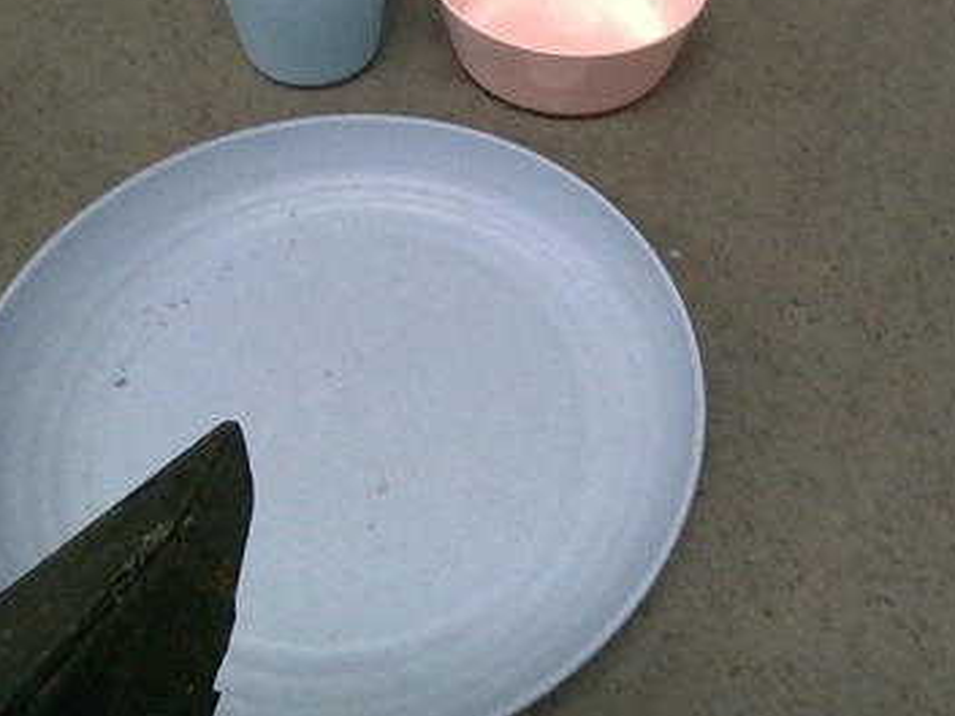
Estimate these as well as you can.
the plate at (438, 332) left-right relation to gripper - left
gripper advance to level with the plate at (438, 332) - 22.3cm
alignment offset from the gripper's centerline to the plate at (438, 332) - 5.8cm left, 15.2cm down
